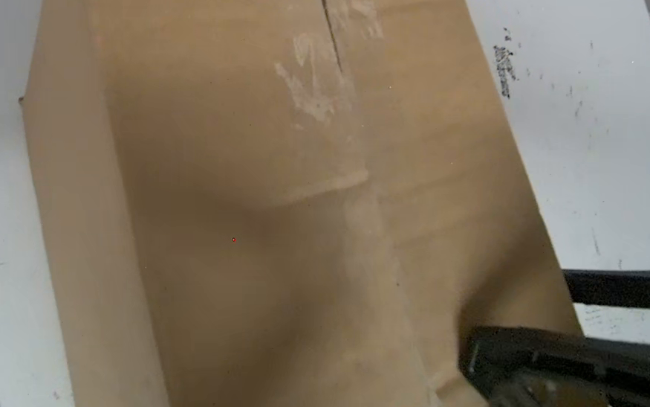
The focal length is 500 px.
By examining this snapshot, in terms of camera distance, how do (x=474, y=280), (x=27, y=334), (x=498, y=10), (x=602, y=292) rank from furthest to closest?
1. (x=498, y=10)
2. (x=27, y=334)
3. (x=602, y=292)
4. (x=474, y=280)

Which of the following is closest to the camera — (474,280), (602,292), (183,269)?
(183,269)

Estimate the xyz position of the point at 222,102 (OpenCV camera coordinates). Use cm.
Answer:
(-2.6, -2.4, 12.0)

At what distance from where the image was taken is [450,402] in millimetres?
149

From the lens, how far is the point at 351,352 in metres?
0.133

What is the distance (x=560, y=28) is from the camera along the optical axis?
20.71 inches

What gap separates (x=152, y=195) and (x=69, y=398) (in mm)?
172

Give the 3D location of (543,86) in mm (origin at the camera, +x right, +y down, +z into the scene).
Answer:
(196, -105, 492)

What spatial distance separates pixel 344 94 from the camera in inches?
5.61

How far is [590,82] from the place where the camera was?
0.538m

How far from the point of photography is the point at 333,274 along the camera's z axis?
13.3cm

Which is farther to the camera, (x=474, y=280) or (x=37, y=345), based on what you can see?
(x=37, y=345)

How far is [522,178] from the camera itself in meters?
0.180

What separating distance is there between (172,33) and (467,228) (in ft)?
0.336

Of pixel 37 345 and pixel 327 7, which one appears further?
pixel 37 345

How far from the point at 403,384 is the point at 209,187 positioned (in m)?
0.069

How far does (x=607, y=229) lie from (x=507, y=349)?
40.9cm

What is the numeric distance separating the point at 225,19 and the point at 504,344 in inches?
4.27

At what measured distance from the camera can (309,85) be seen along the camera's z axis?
13.6cm

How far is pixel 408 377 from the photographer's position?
0.468 feet

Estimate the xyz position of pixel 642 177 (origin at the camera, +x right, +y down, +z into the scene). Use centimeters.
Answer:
(30.5, -3.1, 55.6)

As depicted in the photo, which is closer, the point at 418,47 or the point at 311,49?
the point at 311,49

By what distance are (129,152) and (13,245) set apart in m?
0.161
